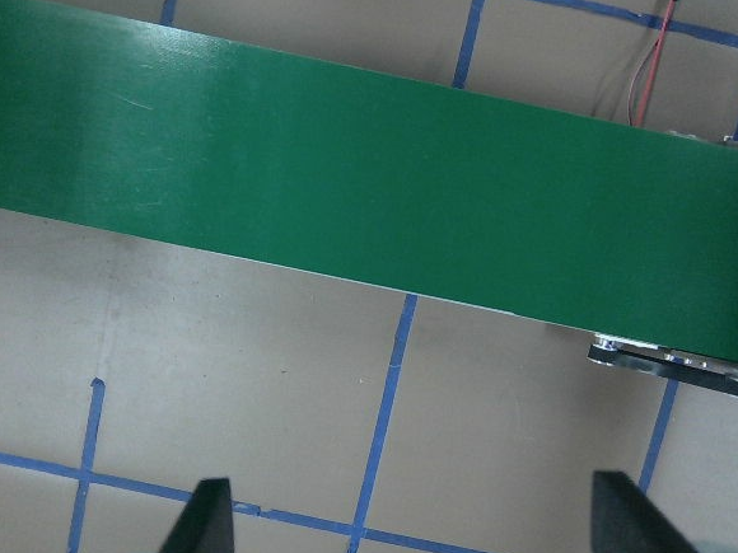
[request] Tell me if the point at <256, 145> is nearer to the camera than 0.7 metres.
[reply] yes
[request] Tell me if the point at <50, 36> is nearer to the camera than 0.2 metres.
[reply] no
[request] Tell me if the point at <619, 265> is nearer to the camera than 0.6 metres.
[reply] yes
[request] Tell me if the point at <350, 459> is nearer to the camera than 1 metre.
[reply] yes
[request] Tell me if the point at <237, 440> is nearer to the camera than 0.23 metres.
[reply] no
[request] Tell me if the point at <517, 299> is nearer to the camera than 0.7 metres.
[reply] yes
